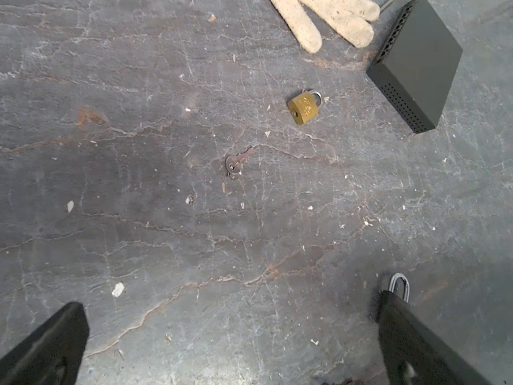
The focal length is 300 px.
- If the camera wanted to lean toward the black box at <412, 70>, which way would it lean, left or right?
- Right.
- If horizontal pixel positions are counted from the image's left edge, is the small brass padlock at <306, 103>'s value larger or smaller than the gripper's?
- Larger.
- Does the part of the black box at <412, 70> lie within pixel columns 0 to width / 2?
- No.
